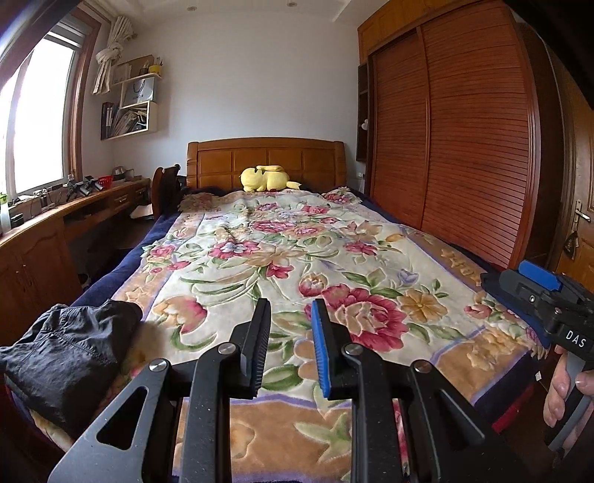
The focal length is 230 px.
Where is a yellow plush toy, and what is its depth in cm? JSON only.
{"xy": [260, 178], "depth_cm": 163.1}
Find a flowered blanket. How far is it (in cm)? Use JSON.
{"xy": [407, 295], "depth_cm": 60.0}
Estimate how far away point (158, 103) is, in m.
1.483
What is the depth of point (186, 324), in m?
0.468
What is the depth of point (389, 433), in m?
0.041
